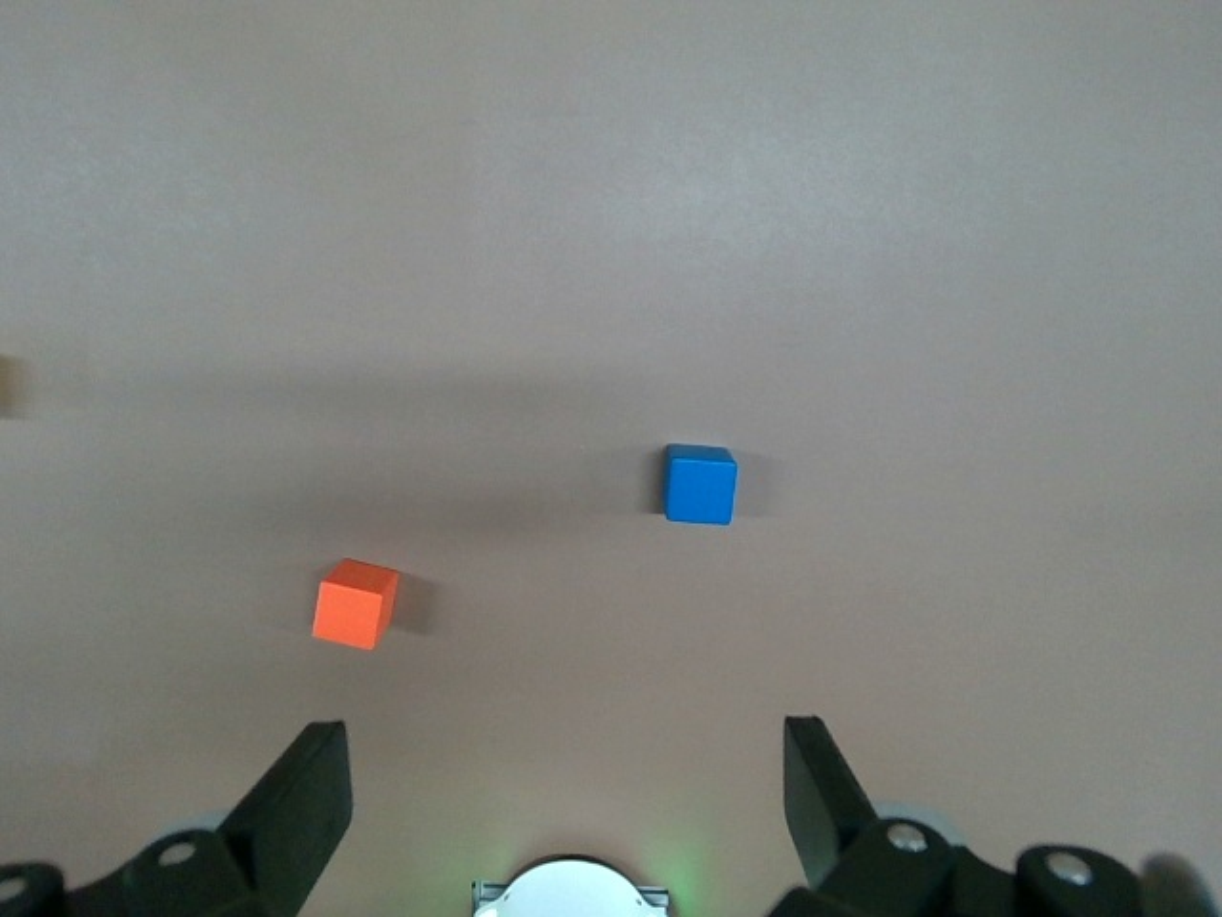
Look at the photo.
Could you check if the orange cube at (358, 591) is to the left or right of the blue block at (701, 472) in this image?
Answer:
Left
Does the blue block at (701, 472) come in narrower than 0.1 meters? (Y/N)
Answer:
Y
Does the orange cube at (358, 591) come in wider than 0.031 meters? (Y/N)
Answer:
Y
